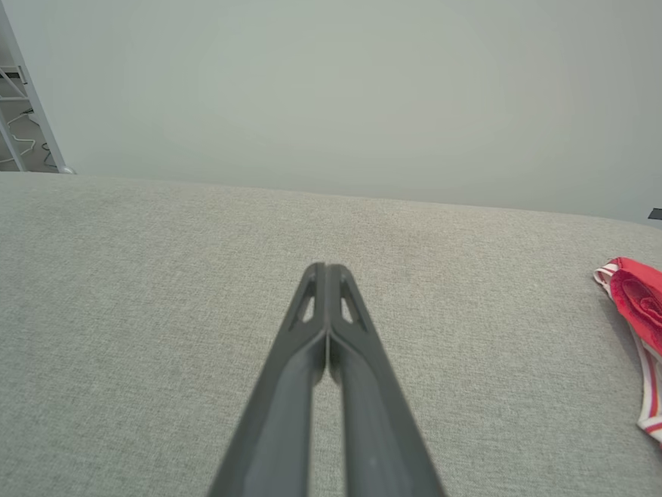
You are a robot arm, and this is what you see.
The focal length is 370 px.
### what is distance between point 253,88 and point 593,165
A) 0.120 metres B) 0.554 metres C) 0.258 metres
B

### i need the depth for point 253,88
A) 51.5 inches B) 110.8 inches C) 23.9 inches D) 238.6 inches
C

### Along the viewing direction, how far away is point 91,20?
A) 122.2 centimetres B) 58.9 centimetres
B

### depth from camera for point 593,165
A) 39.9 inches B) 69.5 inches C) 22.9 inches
C

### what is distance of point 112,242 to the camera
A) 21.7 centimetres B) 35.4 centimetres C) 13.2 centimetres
B

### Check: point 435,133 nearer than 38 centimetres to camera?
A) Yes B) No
B

